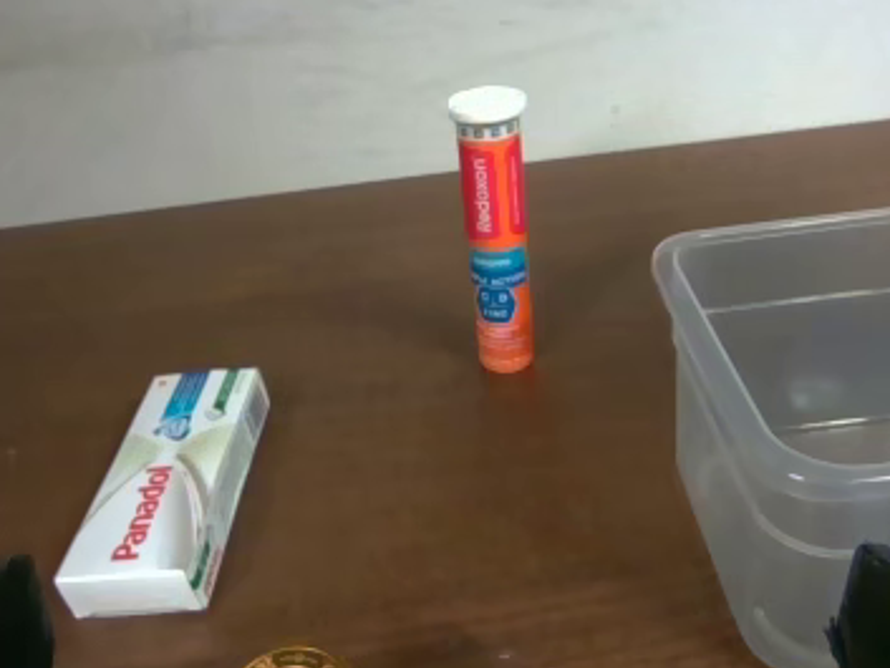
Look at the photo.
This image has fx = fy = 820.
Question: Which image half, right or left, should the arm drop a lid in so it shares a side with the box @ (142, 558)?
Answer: left

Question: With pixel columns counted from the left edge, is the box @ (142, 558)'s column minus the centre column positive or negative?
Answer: negative

